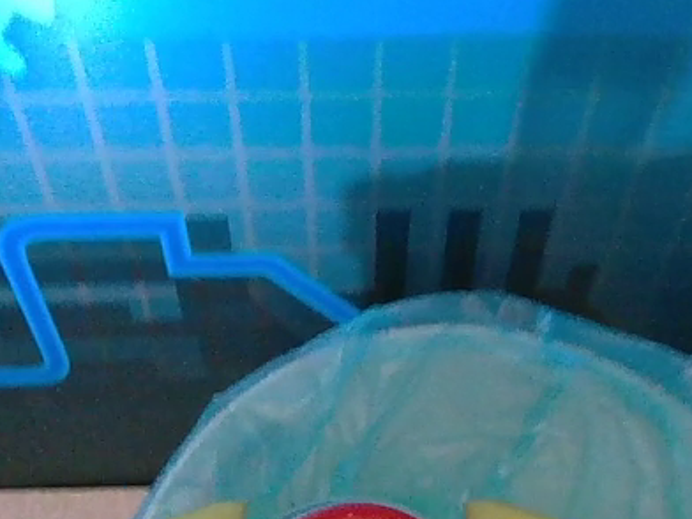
Between the point at <428, 255> and the blue liner near <546, 436>, which is at greater depth?

the point at <428, 255>

Could you figure out which of the point at <334, 323> and the point at <526, 149> is farther away?

the point at <334, 323>

Report the point-to-point distance between the point at <428, 255> and the blue liner near <546, 436>.

5.4 inches

Which is the more distant of the point at <50, 421> and the point at <320, 475>?

the point at <50, 421>

So how far away from us is the point at <512, 78> in this picture?

14.0 inches

